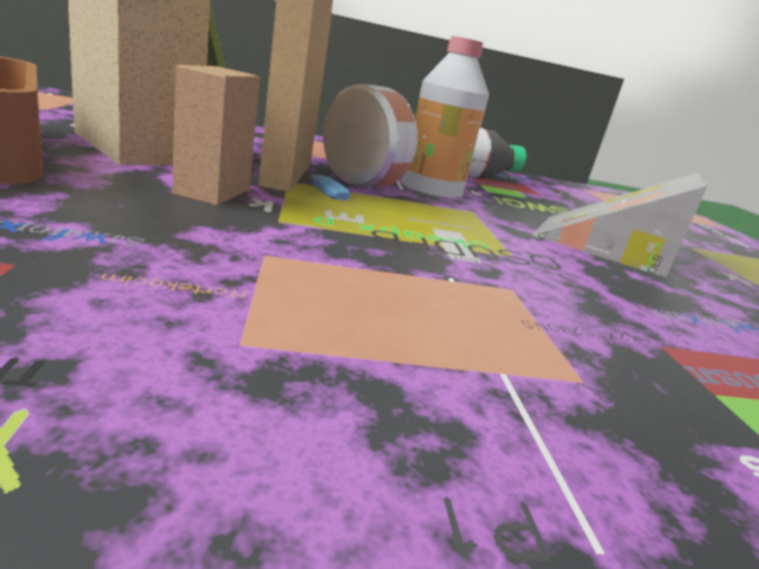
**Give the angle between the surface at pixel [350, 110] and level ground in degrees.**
90 degrees

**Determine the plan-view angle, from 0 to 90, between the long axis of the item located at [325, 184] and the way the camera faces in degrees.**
34 degrees

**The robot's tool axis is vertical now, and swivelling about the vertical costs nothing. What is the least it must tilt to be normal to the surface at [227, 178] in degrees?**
90 degrees

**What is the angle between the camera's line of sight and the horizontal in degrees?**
24 degrees

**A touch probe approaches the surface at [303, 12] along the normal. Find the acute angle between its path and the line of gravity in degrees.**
90 degrees

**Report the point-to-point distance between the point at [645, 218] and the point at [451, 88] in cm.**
19.4 cm

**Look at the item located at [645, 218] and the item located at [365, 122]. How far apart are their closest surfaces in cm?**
11.7 cm

